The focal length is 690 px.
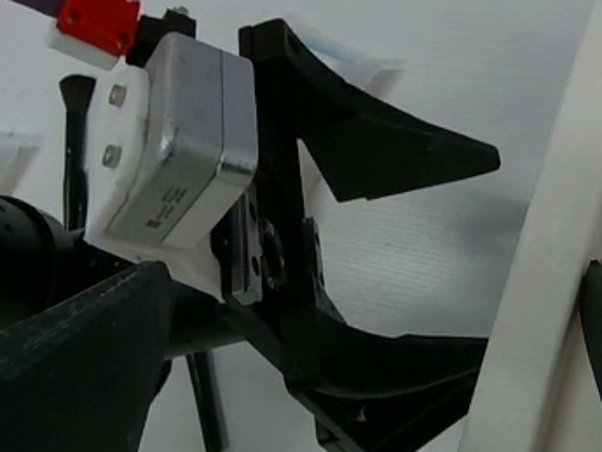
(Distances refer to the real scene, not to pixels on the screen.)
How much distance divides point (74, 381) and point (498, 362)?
0.258 feet

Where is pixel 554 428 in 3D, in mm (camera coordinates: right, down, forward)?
(51, 41, 136)

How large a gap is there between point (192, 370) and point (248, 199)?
0.875ft

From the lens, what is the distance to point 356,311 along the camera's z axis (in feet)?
1.397

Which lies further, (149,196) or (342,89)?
(342,89)

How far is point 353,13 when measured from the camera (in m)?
0.466

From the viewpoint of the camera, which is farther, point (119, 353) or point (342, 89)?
point (342, 89)

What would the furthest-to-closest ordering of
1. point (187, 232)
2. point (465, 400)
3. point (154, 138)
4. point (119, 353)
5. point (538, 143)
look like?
point (538, 143) → point (465, 400) → point (187, 232) → point (154, 138) → point (119, 353)

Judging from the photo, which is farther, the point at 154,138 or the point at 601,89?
the point at 154,138

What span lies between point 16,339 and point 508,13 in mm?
384

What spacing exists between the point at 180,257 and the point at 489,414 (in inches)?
3.68

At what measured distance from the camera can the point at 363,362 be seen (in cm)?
20.6

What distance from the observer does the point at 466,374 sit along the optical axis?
23.4 centimetres

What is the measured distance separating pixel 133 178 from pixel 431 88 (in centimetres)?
29.9

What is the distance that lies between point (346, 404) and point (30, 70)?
1.611 ft

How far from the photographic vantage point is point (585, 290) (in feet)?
0.449

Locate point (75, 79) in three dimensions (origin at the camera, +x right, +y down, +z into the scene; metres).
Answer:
(-0.179, -0.118, 0.563)

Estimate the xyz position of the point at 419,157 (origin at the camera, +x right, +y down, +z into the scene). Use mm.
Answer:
(52, -30, 296)

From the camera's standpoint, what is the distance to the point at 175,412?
0.474m

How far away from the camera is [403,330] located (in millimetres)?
409

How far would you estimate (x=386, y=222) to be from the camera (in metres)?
0.427

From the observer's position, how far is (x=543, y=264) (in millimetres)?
137

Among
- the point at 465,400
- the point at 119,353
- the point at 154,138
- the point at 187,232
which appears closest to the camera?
the point at 119,353
